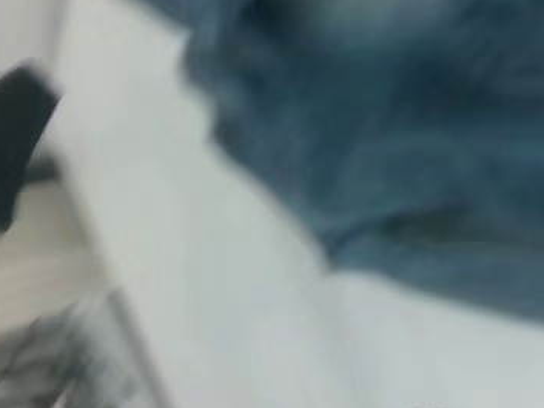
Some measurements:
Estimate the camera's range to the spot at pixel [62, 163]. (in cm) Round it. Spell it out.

one hundred one centimetres

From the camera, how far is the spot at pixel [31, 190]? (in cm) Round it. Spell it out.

one hundred nine centimetres

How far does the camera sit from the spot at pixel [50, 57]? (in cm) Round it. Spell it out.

eighty-six centimetres

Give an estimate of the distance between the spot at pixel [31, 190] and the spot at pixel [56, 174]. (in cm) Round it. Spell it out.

three centimetres

